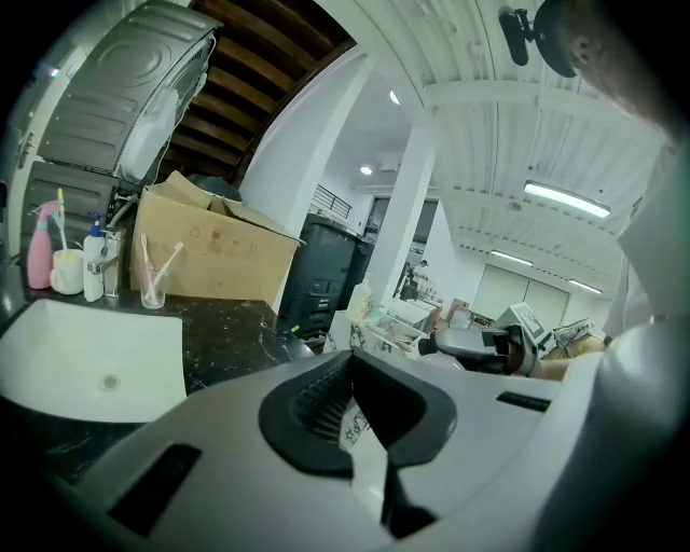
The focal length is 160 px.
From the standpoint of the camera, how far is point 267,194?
3.450 feet

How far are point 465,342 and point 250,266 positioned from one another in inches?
23.68

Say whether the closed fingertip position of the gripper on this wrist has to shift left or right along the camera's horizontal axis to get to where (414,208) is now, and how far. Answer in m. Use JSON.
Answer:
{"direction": "right", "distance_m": 0.567}

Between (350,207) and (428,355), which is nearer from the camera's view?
(428,355)

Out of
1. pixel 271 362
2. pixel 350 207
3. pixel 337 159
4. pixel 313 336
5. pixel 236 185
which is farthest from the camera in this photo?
pixel 350 207

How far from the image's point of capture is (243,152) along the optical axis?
4.708ft

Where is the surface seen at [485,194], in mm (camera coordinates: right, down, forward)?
(2315, -1349, 2112)

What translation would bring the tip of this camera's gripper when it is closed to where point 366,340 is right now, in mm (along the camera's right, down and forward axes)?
(81, 282, 682)

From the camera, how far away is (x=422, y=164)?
1.26 m

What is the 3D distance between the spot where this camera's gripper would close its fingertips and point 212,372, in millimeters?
301

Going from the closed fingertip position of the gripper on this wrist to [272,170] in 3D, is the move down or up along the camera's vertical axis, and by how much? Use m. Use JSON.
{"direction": "up", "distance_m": 0.887}

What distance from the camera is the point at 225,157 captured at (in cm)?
143.0

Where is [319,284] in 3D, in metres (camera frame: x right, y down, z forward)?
(-0.216, 0.074, 1.207)

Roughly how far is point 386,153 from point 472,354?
237.15 inches

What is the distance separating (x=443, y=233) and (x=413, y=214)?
540.8 centimetres

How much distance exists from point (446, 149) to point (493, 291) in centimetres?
540.4

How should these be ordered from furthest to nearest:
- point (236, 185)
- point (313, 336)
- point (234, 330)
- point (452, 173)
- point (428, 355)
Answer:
point (452, 173), point (236, 185), point (313, 336), point (234, 330), point (428, 355)

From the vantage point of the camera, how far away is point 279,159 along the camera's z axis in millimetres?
1067

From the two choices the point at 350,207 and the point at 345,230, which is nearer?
the point at 345,230

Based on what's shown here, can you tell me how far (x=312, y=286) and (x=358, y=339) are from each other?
529mm

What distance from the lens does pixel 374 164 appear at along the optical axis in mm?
5334

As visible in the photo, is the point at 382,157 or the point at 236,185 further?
the point at 382,157

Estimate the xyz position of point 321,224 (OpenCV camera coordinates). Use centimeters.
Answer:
(-18.5, -34.4, 109.7)

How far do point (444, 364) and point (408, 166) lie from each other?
1.71 m

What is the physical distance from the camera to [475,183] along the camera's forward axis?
2.05m

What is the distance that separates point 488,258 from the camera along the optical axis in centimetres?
476.2

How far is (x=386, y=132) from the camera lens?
3.50 meters
